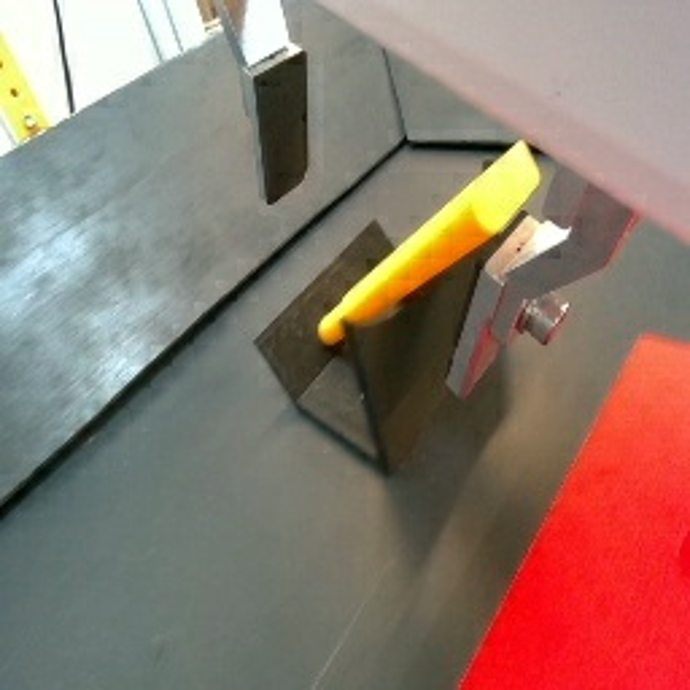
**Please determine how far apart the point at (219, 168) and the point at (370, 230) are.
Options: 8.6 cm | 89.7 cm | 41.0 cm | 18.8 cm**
18.8 cm

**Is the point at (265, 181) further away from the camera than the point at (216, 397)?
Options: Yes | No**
No

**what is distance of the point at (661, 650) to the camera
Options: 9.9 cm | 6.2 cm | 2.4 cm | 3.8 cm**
9.9 cm

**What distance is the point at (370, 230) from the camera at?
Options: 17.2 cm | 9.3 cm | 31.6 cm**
31.6 cm

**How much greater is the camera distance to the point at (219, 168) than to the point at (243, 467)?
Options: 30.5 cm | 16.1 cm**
16.1 cm

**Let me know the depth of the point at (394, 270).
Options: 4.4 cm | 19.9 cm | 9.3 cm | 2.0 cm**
19.9 cm

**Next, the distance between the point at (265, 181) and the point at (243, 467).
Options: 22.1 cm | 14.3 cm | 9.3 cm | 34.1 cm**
14.3 cm

